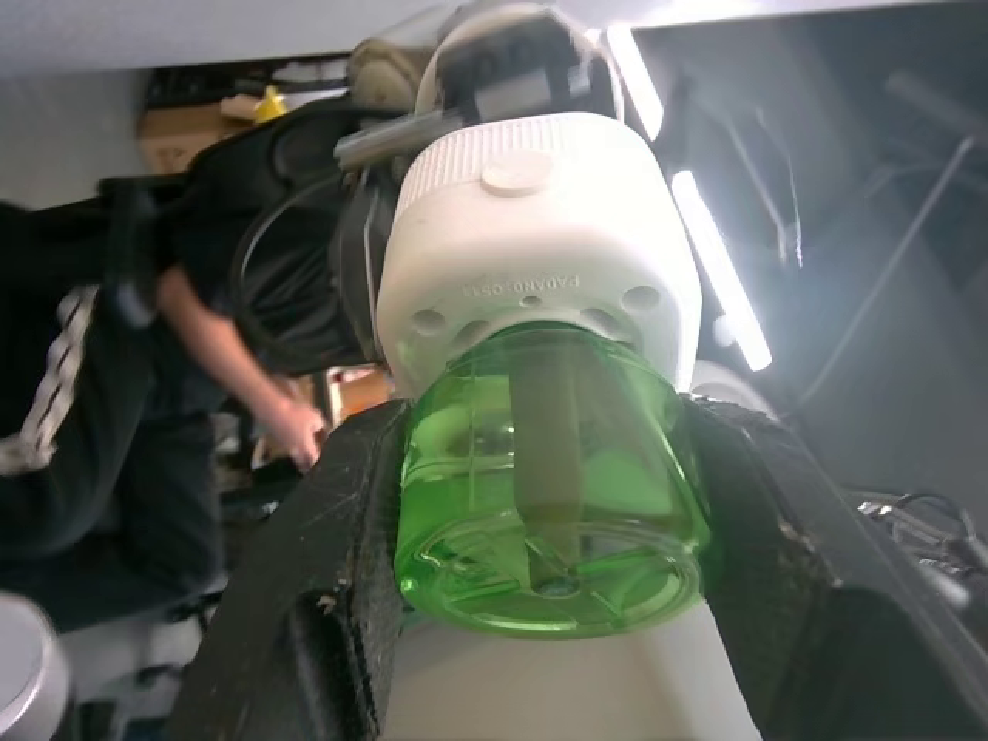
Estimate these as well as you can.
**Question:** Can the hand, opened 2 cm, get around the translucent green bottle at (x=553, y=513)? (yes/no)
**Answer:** no

